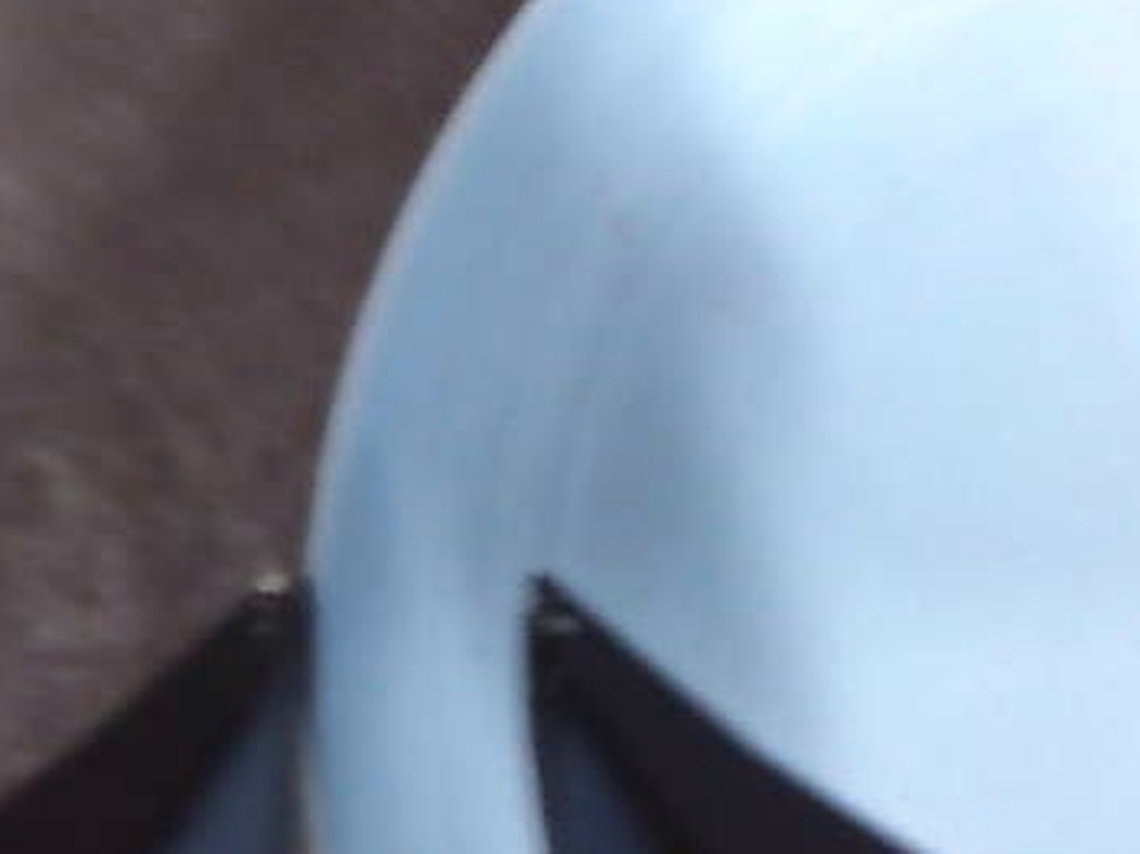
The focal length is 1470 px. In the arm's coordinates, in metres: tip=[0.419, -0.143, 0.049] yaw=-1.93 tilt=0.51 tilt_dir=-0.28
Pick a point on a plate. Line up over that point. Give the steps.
Plate: at (910, 363)
Spot straight below the gripper: (422, 617)
Offset right in the picture ~ 0.058 m
Offset up in the picture ~ 0.028 m
Picture right, in the arm's axes = (cos(yaw), sin(yaw)) = (cos(-1.93), sin(-1.93)) = (-0.352, -0.936)
Picture up, in the arm's axes = (-sin(yaw), cos(yaw)) = (0.936, -0.352)
Move = offset right * picture right + offset up * picture up = 0.058 * (-0.352, -0.936) + 0.028 * (0.936, -0.352) = (0.006, -0.064) m
New position = tip + move = (0.419, -0.143) + (0.006, -0.064) = (0.425, -0.207) m
Distance to move = sqrt(0.006**2 + (-0.064)**2) = 0.064 m
Already lined up (within 0.02 m)? 0.064 >= 0.02, so no
